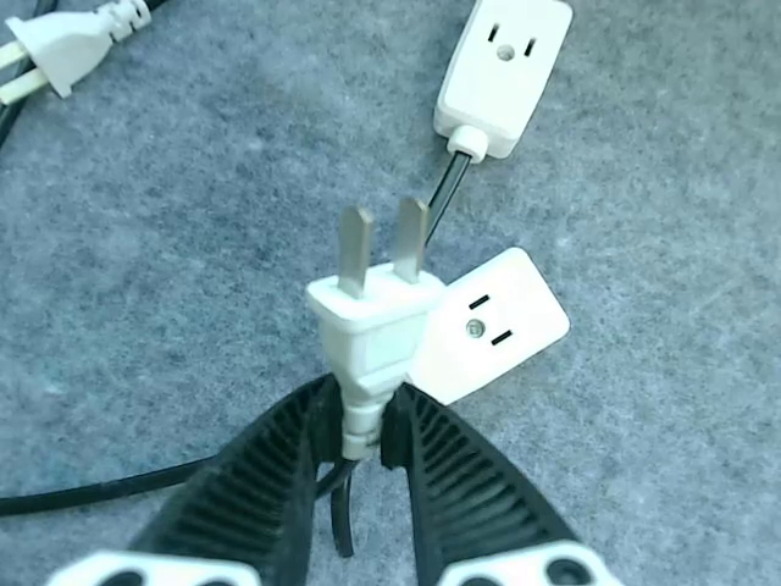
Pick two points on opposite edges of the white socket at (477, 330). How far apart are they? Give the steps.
Real size ≈ 2.9 cm
Opposite edges: (449, 285), (504, 373)
Apparent size = sqrt((504 - 449)^2 + (373 - 285)^2) = 104 px
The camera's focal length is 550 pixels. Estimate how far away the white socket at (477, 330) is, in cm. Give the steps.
Distance = focal length * real size / apparent size = 550 * 2.9 / 104 = 15.3 cm
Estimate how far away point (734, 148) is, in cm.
18.5
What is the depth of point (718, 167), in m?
0.18
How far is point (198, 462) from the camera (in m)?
0.16
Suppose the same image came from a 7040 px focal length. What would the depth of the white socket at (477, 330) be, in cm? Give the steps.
Distance = focal length * real size / apparent size = 7040 * 2.9 / 104 = 196.3 cm
